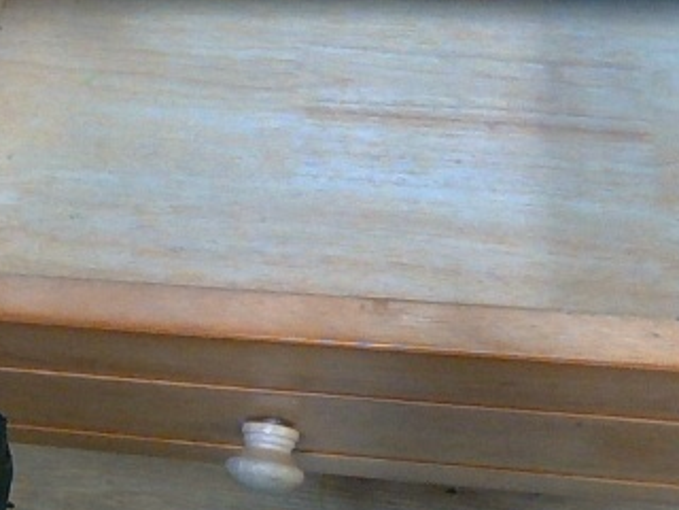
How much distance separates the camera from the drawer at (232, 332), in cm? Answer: It's about 20.9 cm away.
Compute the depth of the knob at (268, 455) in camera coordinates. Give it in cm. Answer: That's 25.5 cm.
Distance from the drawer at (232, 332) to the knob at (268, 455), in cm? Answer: About 6.2 cm.
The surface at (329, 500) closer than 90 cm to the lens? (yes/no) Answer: Yes.
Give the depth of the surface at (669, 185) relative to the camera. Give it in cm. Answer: It's roughly 34.1 cm from the lens.
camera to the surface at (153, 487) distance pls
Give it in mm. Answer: Roughly 589 mm from the viewpoint.
